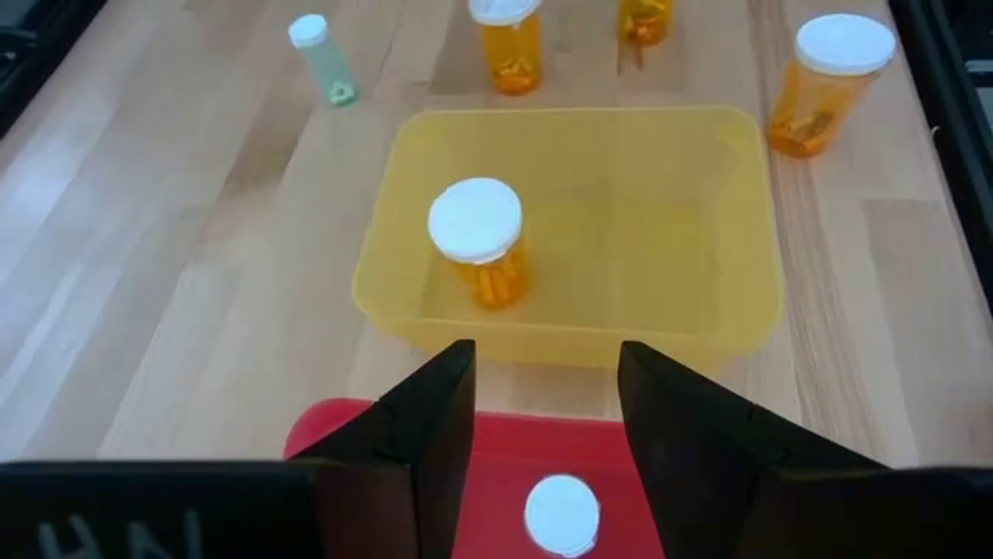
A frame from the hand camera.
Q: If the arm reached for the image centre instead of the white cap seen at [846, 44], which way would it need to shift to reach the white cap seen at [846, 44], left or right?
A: right
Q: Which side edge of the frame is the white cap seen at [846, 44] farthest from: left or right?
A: left
